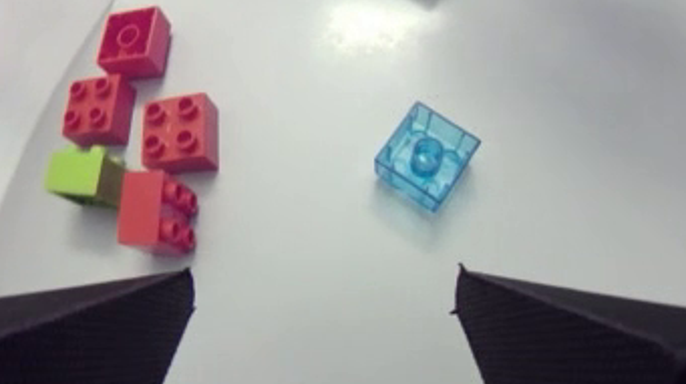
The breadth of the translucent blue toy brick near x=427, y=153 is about 3.3cm.
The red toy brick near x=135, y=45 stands 2.4cm high.
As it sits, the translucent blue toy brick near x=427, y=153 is 2.2cm tall.
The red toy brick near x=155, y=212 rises 3.2cm from the table.
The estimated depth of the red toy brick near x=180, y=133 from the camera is 19.2cm.
